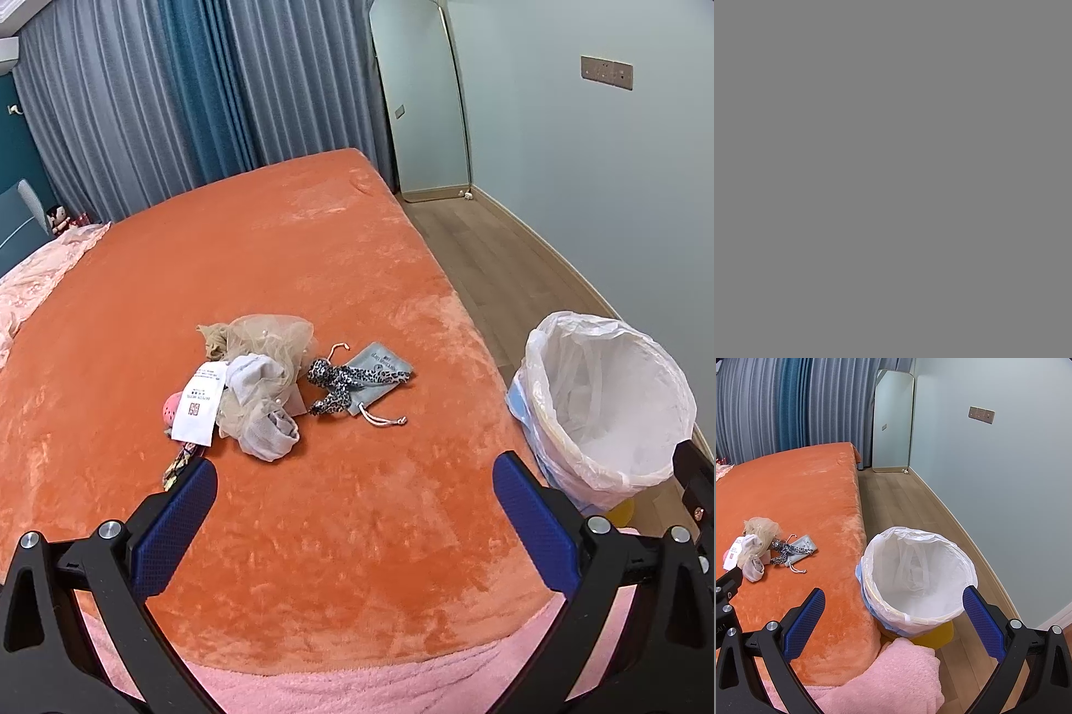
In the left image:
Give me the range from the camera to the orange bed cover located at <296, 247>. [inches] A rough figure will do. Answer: The camera is 28 inches from the orange bed cover located at <296, 247>.
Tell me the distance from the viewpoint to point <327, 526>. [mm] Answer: Around 293 millimeters.
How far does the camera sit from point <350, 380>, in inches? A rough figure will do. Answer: That's 15 inches.
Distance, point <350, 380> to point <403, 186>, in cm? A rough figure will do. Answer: Looks like 198 centimeters.
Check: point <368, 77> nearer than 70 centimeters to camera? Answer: no
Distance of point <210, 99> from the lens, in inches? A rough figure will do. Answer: 55 inches from the camera.
